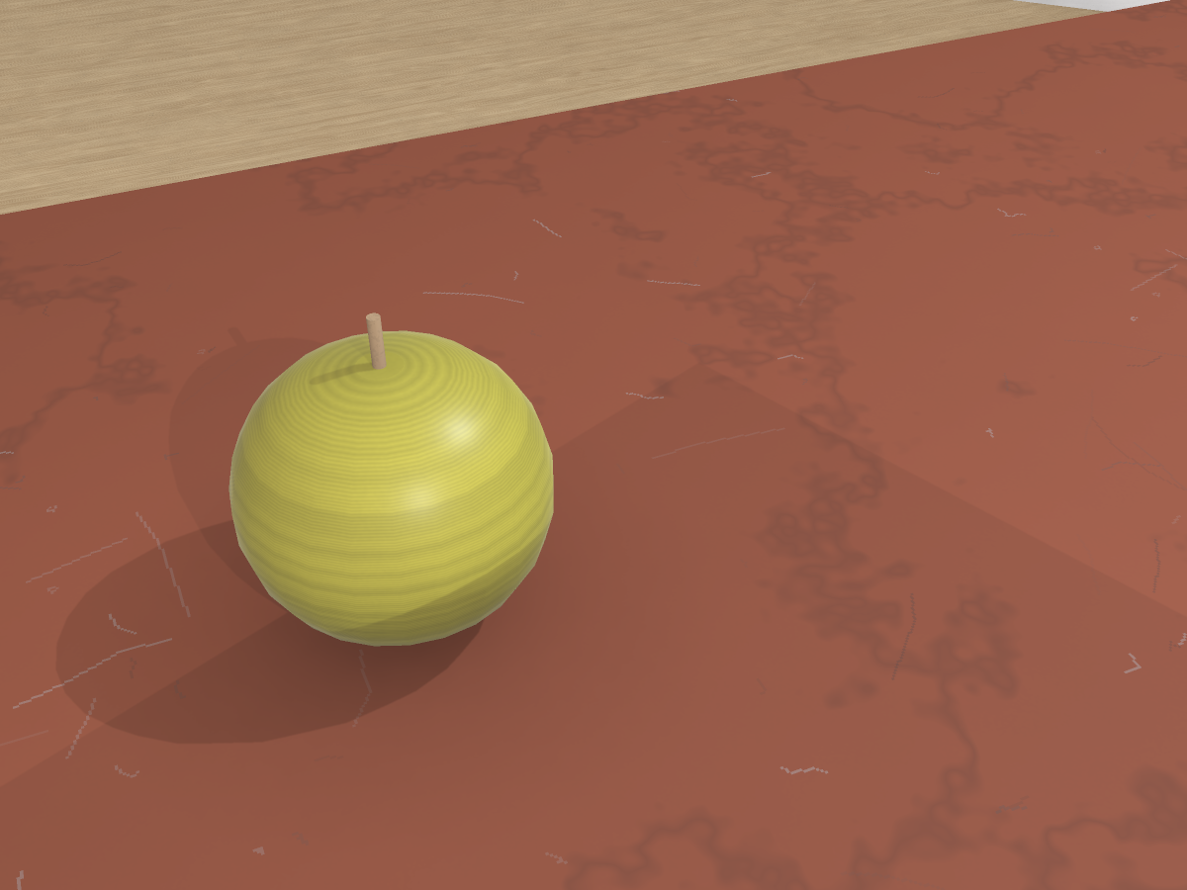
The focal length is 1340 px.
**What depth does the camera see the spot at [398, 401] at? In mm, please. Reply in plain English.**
The camera is 232 mm from the spot at [398, 401].

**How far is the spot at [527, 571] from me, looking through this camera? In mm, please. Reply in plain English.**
Roughly 251 mm from the viewpoint.

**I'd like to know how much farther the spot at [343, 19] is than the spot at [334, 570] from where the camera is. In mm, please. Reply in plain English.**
Something like 2727 mm.

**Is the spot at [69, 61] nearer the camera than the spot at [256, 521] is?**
no

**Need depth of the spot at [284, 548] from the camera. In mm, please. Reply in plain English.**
231 mm.

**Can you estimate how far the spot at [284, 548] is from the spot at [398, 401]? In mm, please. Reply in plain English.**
Estimated: 32 mm.

